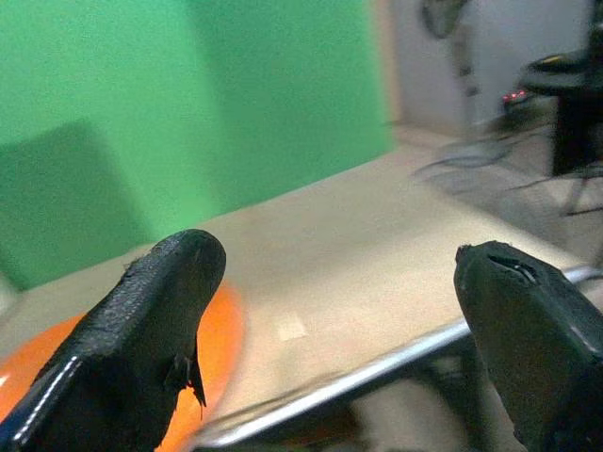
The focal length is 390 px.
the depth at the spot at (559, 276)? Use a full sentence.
Looking through the camera, the spot at (559, 276) is about 7.3 cm away.
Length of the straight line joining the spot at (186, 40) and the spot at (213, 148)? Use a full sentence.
The Euclidean distance from the spot at (186, 40) to the spot at (213, 148) measures 14.2 cm.
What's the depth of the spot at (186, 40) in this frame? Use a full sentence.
In this image, the depth of the spot at (186, 40) is roughly 48.5 cm.
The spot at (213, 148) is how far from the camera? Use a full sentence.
In this image, the depth of the spot at (213, 148) is roughly 54.6 cm.
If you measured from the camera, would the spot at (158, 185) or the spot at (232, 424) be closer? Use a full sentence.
Between the spot at (158, 185) and the spot at (232, 424), the one more in the foreground is the spot at (232, 424).
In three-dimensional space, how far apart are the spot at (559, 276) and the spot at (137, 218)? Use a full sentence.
The real-world distance between the spot at (559, 276) and the spot at (137, 218) is approximately 56.1 cm.
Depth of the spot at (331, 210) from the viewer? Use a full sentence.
The photo places the spot at (331, 210) at a depth of 53.1 cm.
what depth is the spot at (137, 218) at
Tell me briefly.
The depth at the spot at (137, 218) is 55.2 cm.
